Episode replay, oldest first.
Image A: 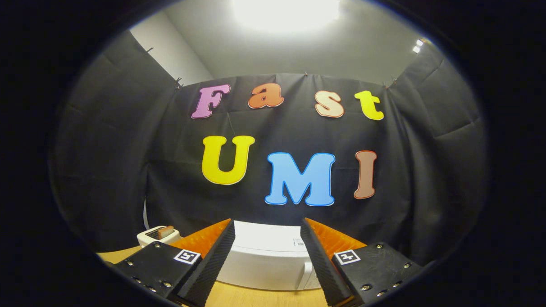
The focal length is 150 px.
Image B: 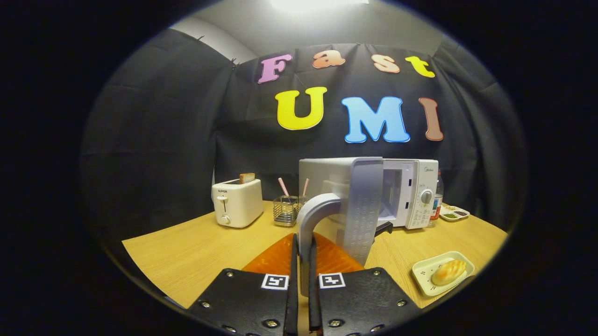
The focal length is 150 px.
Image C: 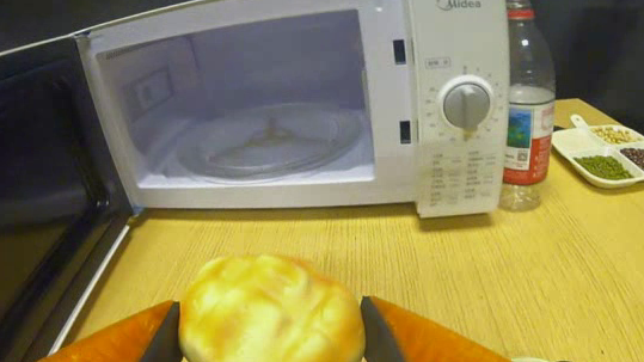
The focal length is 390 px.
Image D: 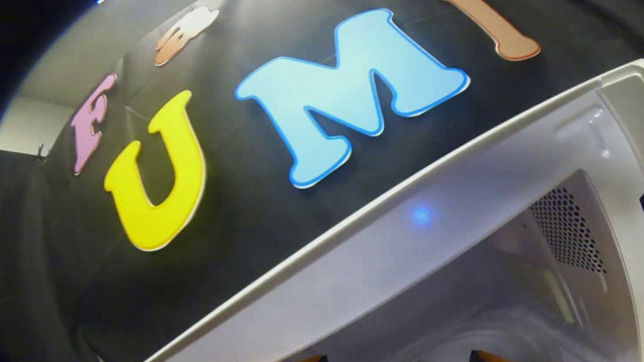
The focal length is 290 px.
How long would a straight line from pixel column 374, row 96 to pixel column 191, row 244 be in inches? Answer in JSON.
{"value_in": 16.7}
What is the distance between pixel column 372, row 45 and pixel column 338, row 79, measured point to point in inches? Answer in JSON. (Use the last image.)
{"value_in": 4.1}
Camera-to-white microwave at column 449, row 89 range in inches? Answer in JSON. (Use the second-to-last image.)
{"value_in": 11.1}
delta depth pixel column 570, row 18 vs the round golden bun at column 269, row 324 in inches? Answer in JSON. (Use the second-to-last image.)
{"value_in": 16.3}
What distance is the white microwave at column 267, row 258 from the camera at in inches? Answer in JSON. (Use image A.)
{"value_in": 11.8}
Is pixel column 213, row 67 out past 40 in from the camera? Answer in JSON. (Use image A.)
{"value": true}
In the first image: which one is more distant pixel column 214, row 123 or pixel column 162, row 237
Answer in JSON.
{"value": "pixel column 214, row 123"}
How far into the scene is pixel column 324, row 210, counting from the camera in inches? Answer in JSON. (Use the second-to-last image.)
{"value_in": 16.1}
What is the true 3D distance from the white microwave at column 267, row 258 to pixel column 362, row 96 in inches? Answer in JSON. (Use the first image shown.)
{"value_in": 44.2}
